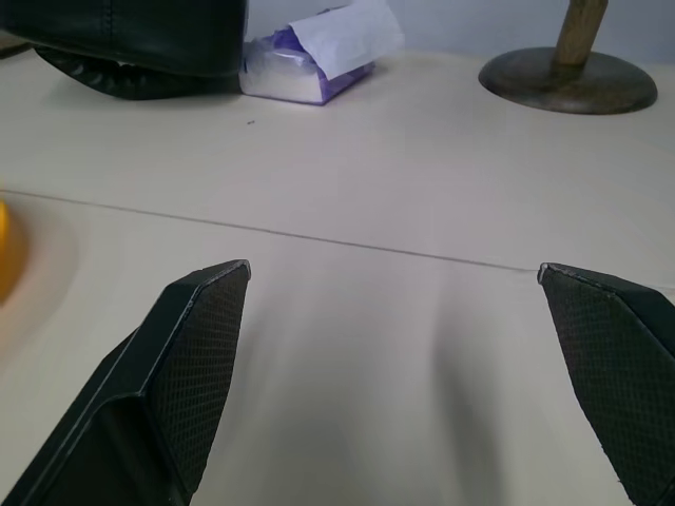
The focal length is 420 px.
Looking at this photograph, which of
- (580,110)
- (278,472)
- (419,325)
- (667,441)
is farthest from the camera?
(580,110)

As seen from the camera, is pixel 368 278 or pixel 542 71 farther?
pixel 542 71

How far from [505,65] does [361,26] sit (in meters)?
0.154

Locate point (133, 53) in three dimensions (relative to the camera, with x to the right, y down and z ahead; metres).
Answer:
(-0.160, -0.161, 0.332)

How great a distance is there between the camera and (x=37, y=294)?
0.639 ft

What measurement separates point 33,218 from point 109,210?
0.042 meters

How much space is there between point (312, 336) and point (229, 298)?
0.091 m

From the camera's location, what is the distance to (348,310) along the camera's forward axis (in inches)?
7.36

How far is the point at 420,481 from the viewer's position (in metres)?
0.131

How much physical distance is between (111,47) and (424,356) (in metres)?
0.334

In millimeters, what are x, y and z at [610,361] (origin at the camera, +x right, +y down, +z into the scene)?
(51, 20, 75)

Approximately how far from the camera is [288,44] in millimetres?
373

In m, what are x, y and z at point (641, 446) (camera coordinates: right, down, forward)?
(0.050, 0.032, 0.067)

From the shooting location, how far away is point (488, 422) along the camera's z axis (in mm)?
145

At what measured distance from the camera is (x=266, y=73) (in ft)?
1.230

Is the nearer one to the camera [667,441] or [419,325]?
[667,441]

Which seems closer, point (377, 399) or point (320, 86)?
point (377, 399)

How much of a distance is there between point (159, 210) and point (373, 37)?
0.887ft

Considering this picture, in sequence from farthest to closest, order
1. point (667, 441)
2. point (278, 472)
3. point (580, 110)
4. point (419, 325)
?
point (580, 110)
point (419, 325)
point (278, 472)
point (667, 441)

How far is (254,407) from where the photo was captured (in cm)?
14.4

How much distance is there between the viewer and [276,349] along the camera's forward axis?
167 millimetres

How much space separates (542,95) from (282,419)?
370mm

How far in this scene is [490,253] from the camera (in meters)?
0.217
